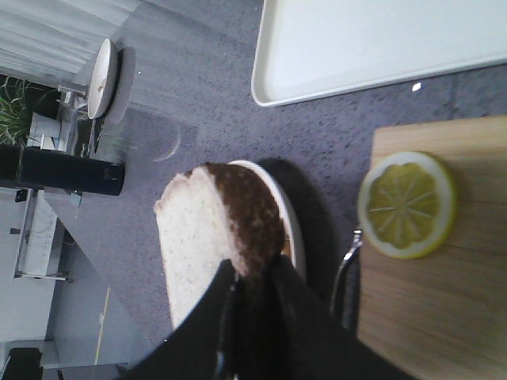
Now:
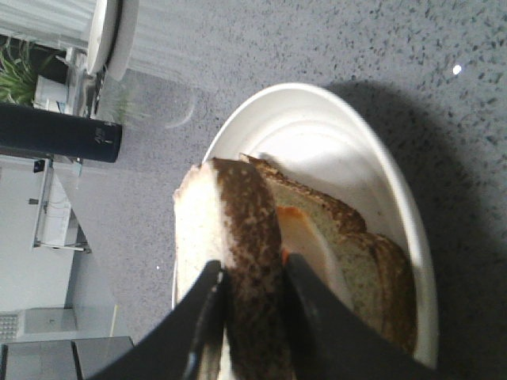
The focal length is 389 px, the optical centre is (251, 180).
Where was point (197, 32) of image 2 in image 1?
[189, 105]
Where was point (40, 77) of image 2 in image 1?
[34, 113]
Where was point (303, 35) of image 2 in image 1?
[256, 125]
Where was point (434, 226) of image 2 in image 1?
[311, 232]
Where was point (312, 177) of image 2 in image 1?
hidden
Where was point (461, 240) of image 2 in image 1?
[319, 237]
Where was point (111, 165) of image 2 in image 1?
[114, 198]
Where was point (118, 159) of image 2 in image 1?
[122, 193]
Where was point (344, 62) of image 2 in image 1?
[276, 146]
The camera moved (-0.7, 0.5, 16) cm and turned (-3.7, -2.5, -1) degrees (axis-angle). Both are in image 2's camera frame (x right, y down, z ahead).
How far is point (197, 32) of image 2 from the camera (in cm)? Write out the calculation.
In image 1: (189, 105)
Lens distortion: small
Without the rotation = (189, 105) rotated by (3.7, 2.5, 1) degrees = (207, 78)
Shift in y = 78 - 32 = 46 px
Pixels from centre = 78 - 180 = -102 px
Depth = (focal length · move down - pixels from centre · move ahead) / shift = (389 · 0.5 - (-102) · 16) / 46 = (194.5 - (-1632)) / 46 = 1826.5 / 46 = 39.7 cm
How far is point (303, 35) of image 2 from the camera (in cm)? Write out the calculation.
In image 1: (256, 125)
Lens distortion: small
Without the rotation = (256, 125) rotated by (3.7, 2.5, 1) degrees = (274, 99)
Shift in y = 99 - 35 = 64 px
Pixels from centre = 99 - 180 = -81 px
Depth = (focal length · move down - pixels from centre · move ahead) / shift = (389 · 0.5 - (-81) · 16) / 64 = (194.5 - (-1296)) / 64 = 1490.5 / 64 = 23.3 cm
